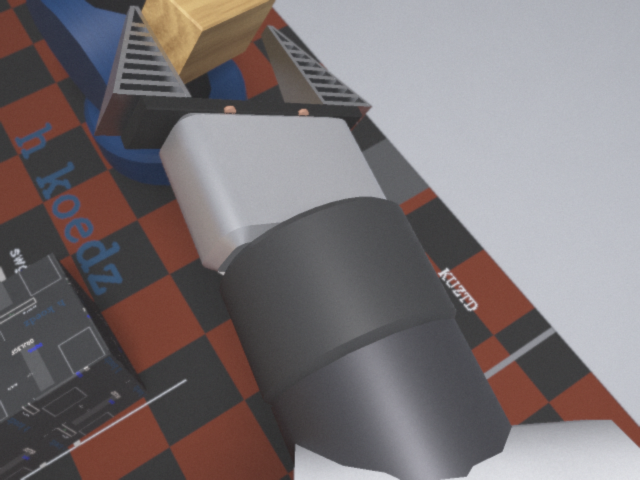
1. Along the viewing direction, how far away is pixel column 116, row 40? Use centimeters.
36 cm
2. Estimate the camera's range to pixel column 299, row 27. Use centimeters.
139 cm
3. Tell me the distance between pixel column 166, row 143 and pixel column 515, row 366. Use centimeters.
27 cm
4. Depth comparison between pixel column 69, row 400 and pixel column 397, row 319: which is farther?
Pixel column 69, row 400
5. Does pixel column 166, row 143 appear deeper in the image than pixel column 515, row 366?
Nope
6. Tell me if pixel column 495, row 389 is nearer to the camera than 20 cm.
Nope
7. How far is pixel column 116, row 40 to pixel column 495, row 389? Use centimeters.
30 cm
